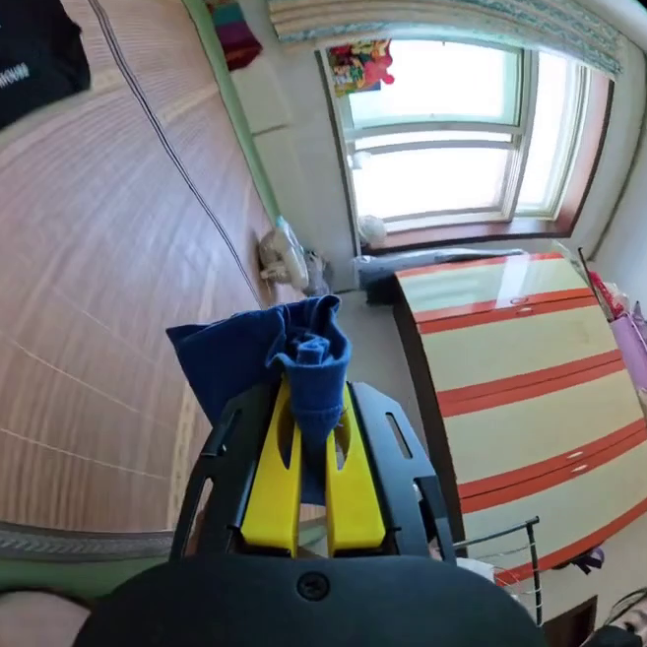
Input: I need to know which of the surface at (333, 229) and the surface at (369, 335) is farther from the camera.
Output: The surface at (369, 335).
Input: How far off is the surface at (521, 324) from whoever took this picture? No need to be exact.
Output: 1.9 m.
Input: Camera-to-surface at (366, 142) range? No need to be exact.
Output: 2.2 m.
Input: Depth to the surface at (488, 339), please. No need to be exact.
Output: 1.9 m.
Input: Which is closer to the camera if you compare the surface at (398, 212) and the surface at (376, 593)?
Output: The surface at (376, 593).
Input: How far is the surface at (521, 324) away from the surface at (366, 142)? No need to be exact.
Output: 1.9 m.
